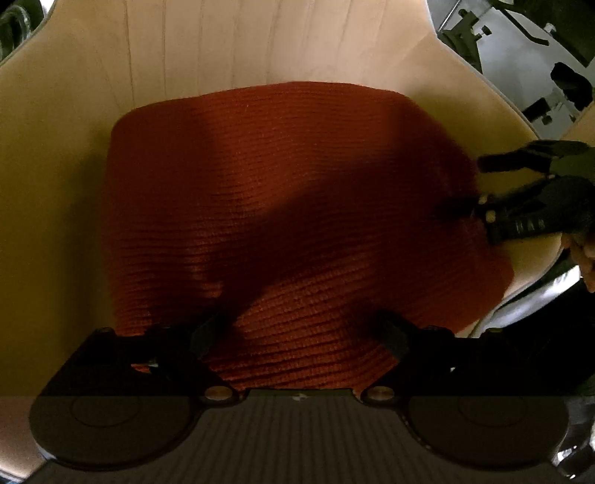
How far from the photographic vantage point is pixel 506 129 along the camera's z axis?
0.210 meters

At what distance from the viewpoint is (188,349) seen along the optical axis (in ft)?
0.263

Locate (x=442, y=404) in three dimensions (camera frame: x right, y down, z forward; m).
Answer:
(0.034, 0.038, 0.051)

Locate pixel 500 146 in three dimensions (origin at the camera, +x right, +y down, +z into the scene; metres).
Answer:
(0.207, -0.100, 0.217)

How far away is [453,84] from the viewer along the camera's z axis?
9.50 inches

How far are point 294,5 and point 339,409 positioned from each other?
29.4 centimetres

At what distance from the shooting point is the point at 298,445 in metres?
0.044

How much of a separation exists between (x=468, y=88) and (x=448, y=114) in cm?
4.4

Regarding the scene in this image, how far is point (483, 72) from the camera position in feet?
3.724

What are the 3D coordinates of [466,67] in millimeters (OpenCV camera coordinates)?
(194, -205, 229)

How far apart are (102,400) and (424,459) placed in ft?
0.237

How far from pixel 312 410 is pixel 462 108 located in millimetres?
319

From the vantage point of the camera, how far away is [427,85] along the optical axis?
0.259 meters

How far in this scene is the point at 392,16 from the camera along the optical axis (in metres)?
0.216

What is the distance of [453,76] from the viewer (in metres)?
0.239

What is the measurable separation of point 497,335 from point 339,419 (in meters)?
0.066

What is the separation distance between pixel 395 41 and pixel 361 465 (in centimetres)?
35.4

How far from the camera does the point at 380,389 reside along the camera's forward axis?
6.2 centimetres
